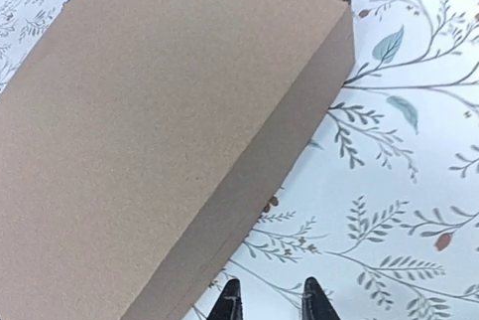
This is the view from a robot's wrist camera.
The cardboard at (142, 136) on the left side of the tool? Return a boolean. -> True
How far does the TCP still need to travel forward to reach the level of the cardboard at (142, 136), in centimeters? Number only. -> 6.9
